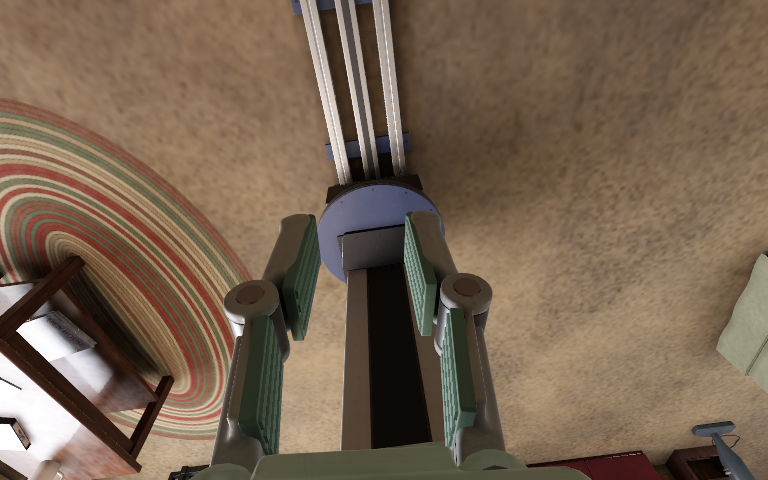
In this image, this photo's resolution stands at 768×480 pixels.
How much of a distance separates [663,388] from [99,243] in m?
3.146

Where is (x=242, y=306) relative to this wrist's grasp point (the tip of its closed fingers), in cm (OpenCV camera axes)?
(-3.0, 1.1, -4.0)

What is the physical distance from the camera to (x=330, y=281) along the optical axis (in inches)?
62.60

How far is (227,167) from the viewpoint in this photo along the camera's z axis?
1.270 metres

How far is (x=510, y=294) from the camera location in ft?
5.576

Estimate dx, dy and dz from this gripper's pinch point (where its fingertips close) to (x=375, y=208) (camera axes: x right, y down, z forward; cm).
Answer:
(-1.9, -10.7, 98.9)

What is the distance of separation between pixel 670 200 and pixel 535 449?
202.8cm

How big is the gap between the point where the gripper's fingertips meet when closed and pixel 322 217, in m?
1.021

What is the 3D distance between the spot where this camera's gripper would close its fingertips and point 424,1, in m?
1.141

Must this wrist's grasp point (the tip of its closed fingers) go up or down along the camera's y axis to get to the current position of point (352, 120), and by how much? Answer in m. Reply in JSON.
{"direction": "up", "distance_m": 0.413}

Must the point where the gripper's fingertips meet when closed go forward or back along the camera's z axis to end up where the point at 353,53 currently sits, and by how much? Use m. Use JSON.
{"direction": "forward", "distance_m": 0.931}

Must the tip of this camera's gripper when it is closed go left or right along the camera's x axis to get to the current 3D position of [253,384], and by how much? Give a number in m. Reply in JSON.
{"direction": "left", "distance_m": 0.020}

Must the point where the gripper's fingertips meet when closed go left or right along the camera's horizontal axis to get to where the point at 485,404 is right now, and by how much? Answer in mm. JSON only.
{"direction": "right", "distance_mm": 30}

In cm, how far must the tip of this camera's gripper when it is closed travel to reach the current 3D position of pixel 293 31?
113.9

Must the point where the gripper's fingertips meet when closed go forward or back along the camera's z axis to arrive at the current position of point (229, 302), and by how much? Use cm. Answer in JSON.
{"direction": "back", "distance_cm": 3.8}

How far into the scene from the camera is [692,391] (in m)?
2.269

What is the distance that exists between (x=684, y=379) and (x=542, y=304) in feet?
4.201

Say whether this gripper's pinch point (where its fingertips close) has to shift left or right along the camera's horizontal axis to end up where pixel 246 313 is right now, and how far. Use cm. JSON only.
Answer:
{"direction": "left", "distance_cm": 2.8}

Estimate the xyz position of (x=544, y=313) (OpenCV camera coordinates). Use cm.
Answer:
(81.0, 37.1, 178.7)

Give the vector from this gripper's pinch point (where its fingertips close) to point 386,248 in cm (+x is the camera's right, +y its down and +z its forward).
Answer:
(1.7, 2.2, 105.8)
